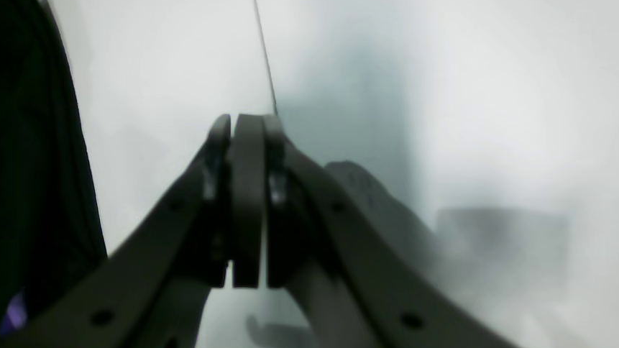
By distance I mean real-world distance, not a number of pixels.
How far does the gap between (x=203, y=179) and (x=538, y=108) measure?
132 mm

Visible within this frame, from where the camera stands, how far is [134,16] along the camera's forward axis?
201 millimetres

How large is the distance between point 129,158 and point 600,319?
0.23 m

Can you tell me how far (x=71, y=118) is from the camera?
8.73 inches

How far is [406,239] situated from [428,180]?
0.03 metres

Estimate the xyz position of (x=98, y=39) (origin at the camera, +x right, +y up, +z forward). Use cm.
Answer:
(-12.0, 7.7, 21.1)

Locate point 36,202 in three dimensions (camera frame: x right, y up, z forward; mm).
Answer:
(-167, -17, 219)

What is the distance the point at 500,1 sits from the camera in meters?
0.16

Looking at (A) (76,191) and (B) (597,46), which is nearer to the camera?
(B) (597,46)

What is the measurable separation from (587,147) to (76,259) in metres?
0.27

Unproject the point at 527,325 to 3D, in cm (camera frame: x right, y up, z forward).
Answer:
(8.6, -6.1, 17.1)

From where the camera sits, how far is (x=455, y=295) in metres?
0.18

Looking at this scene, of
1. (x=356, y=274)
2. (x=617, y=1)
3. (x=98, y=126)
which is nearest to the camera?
(x=356, y=274)

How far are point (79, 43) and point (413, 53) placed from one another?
184 millimetres

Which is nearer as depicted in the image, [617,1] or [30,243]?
[617,1]

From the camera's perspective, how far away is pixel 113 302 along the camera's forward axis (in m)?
0.06

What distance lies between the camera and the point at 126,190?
0.22m

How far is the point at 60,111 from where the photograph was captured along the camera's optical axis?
0.22 metres

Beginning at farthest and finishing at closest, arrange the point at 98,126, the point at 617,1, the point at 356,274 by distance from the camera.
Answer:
the point at 98,126, the point at 617,1, the point at 356,274

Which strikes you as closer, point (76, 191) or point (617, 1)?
point (617, 1)

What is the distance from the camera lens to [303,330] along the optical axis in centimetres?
20.0

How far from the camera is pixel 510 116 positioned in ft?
0.53

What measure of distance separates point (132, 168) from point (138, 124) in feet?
0.09
